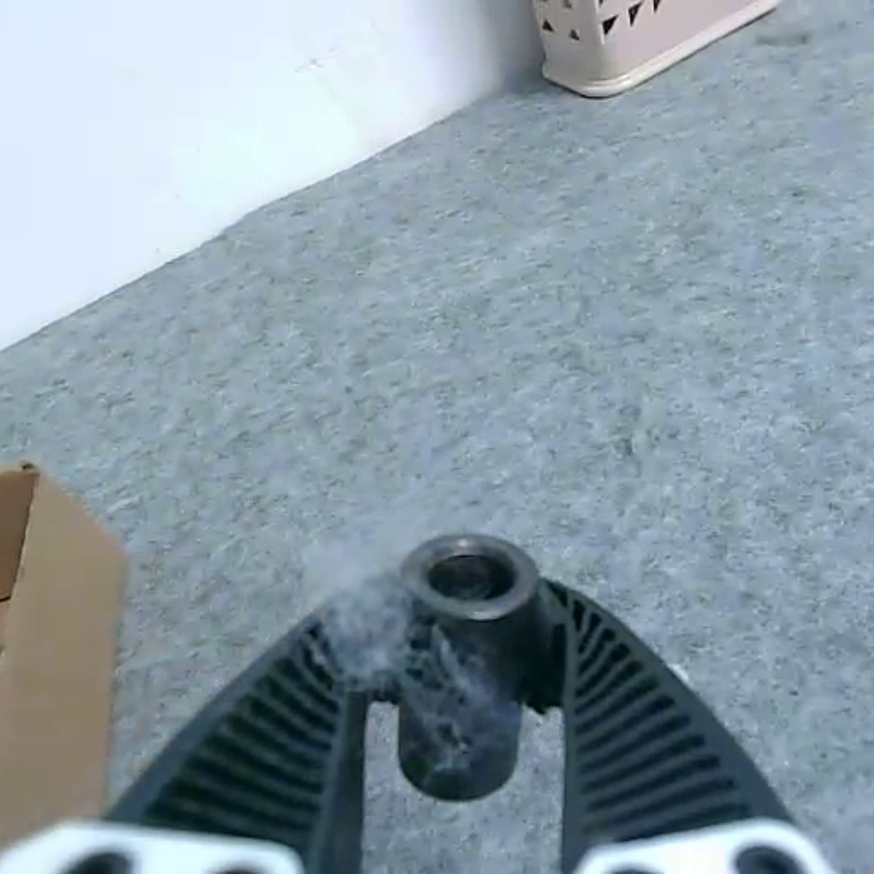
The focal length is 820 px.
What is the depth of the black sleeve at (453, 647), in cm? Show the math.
Physical size: about 2.9 cm
Edge pixels: (395, 567), (518, 737)
Size in pixels = sqrt((518 - 395)^2 + (737 - 567)^2) = 210 px
Depth = focal length * physical size / size in pixels = 820 * 2.9 / 210 = 11.3 cm
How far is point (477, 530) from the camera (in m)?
0.260
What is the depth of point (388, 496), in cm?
27.9
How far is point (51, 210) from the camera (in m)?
0.389
